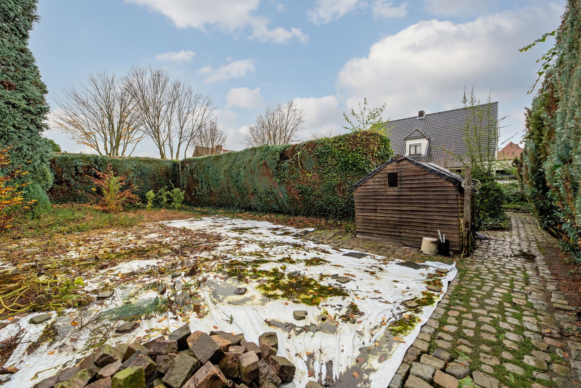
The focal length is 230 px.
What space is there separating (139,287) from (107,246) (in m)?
2.87

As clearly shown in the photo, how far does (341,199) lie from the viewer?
8141 mm

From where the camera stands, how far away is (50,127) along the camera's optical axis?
8133 millimetres

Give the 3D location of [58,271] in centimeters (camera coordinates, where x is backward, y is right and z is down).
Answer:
(-385, -391, 130)

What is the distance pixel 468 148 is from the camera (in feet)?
38.4

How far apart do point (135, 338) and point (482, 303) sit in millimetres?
4192

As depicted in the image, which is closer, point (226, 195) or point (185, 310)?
point (185, 310)

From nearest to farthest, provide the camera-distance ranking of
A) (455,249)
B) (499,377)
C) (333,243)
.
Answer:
(499,377) → (455,249) → (333,243)

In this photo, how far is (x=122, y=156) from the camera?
13.4m

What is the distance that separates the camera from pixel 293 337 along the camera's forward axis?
7.59 ft

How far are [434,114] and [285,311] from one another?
21810 mm

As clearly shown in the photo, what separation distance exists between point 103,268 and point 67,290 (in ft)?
2.96

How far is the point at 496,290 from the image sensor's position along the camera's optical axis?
3.46 meters

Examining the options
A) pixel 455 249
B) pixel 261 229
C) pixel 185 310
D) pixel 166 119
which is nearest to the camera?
pixel 185 310

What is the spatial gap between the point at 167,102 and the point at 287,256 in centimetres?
1858

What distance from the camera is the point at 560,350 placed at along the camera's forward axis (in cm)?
215

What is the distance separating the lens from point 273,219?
9.73m

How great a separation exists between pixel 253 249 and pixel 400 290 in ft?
10.4

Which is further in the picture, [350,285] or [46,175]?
[46,175]

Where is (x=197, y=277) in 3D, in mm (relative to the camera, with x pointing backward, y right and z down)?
(-3697, -1500, 1356)

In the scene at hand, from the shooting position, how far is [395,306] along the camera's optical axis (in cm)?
293

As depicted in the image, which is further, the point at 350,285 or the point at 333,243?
the point at 333,243

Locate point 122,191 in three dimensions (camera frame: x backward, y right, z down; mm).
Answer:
(-12172, -8929, -112)
